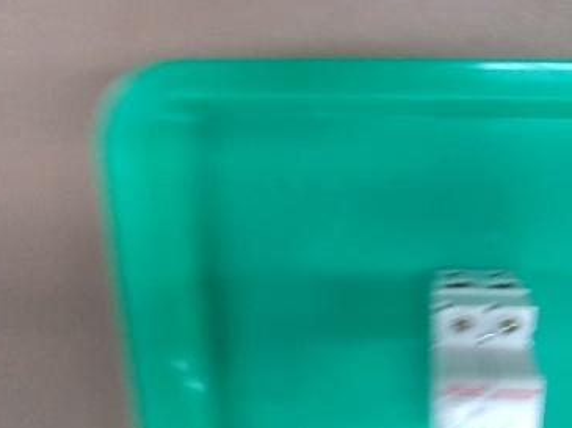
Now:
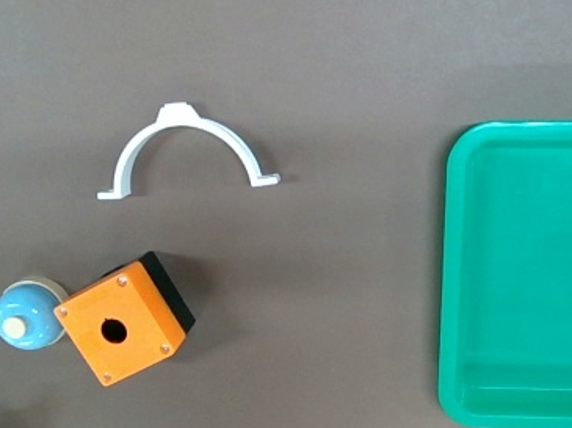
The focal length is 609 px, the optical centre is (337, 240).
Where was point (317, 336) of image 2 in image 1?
out of view
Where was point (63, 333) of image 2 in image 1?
out of view
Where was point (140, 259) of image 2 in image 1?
out of view
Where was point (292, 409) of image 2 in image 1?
out of view
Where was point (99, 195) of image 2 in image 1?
out of view
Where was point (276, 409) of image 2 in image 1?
out of view
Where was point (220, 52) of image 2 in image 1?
out of view
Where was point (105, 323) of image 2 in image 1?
out of view
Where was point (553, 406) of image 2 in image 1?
out of view
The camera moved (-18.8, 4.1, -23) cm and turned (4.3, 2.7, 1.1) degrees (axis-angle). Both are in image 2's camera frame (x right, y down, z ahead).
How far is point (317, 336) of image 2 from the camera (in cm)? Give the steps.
Match in image 1: out of view, so can't triangulate
Depth ≈ 54.0 cm
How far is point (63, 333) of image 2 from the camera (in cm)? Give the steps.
Match in image 1: out of view, so can't triangulate
Depth ≈ 54.0 cm
